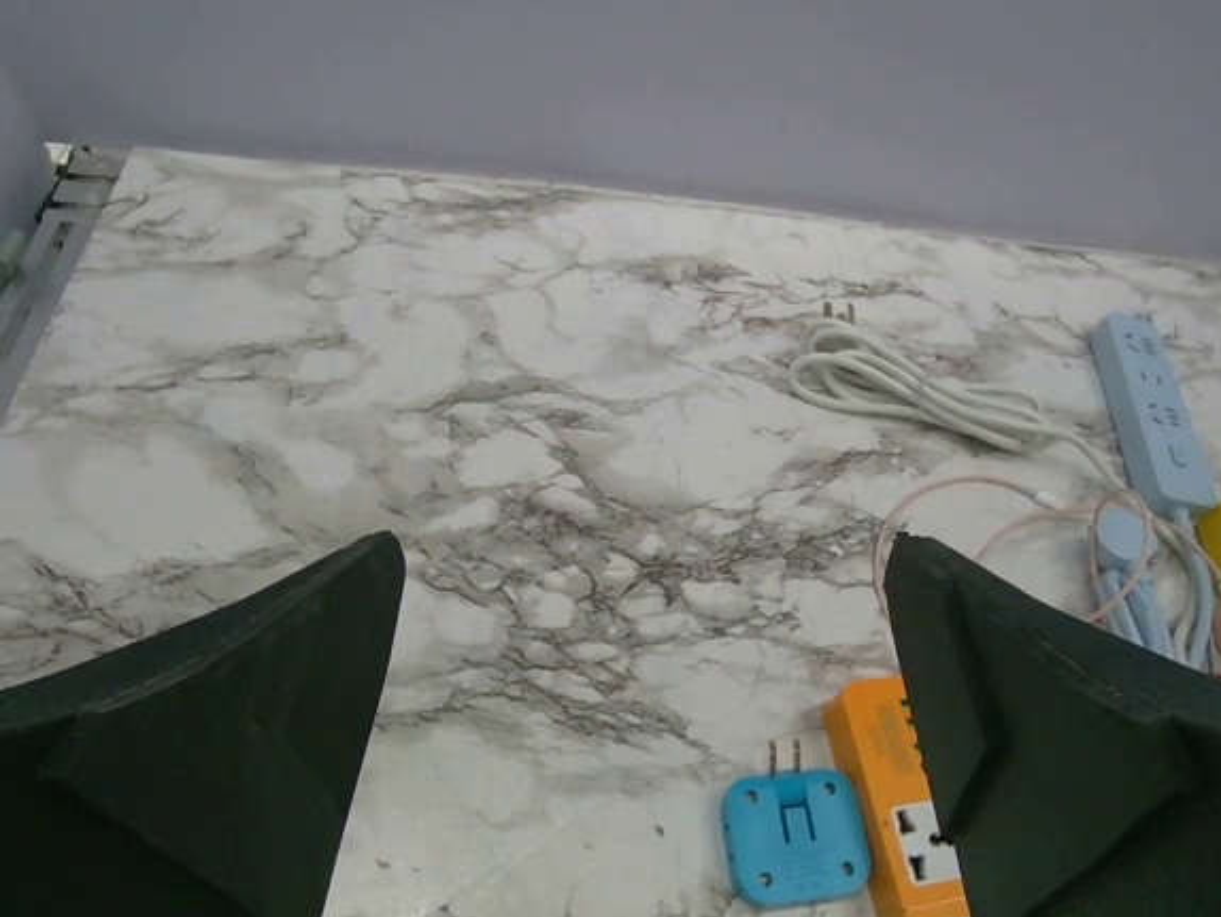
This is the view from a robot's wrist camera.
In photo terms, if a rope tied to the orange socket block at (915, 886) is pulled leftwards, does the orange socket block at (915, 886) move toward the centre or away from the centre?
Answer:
Toward the centre
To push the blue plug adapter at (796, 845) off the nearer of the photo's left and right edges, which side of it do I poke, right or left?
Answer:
Left
